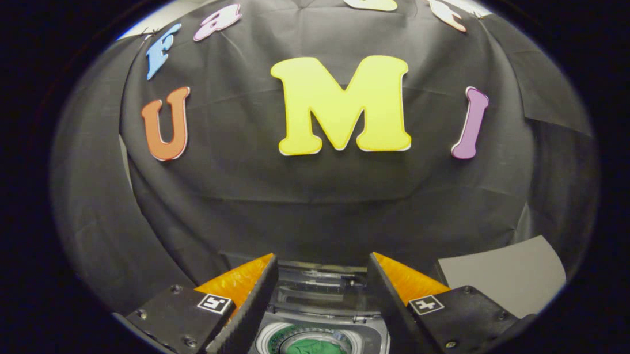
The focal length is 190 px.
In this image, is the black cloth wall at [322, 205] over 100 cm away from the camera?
No.
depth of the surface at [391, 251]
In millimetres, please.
672 mm.
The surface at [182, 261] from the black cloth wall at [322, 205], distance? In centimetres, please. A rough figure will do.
92 cm.
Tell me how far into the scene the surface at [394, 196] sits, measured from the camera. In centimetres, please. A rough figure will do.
57 cm.
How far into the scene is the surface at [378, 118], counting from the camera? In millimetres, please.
452 mm.
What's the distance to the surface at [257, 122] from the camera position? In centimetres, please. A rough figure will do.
50 cm.
